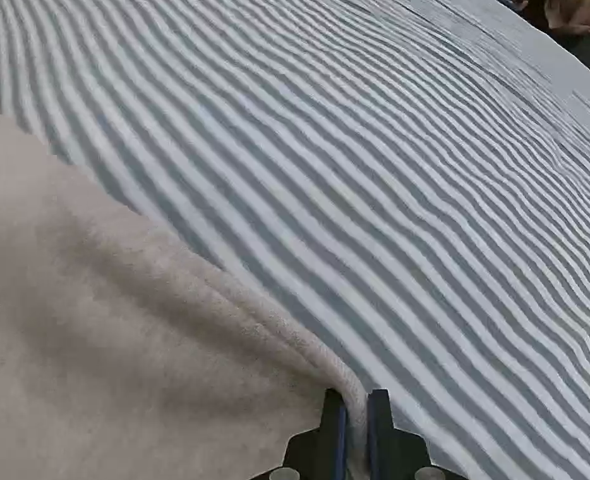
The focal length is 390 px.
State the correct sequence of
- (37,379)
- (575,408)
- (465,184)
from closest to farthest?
(37,379)
(575,408)
(465,184)

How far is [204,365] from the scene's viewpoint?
15.8 cm

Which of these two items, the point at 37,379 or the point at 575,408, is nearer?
the point at 37,379

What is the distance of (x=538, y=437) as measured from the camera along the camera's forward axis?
0.184 meters

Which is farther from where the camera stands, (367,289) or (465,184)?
(465,184)

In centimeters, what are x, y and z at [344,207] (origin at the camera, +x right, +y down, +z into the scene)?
(3.2, -2.2, 25.7)

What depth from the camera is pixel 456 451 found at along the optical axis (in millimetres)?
176

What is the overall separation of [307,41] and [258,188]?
235 mm

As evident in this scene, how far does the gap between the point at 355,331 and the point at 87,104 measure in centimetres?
26.5

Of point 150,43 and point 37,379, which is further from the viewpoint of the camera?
point 150,43

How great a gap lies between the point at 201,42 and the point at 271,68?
0.266ft

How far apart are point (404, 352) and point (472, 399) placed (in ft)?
0.166

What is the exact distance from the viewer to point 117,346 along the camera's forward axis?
0.530ft

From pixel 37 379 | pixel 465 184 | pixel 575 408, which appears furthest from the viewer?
pixel 465 184

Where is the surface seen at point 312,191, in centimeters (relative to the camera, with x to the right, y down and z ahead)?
(1.1, -3.2, 25.9)

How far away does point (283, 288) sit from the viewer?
21.3cm

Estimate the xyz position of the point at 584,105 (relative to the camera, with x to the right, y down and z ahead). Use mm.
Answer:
(517, -278, 548)

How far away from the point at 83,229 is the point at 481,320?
9.53 inches

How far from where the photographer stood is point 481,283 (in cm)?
24.5

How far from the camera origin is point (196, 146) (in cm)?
25.8

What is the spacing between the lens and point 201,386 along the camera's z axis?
15.6 cm

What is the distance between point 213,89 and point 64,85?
0.139 meters

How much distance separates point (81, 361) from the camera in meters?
0.160
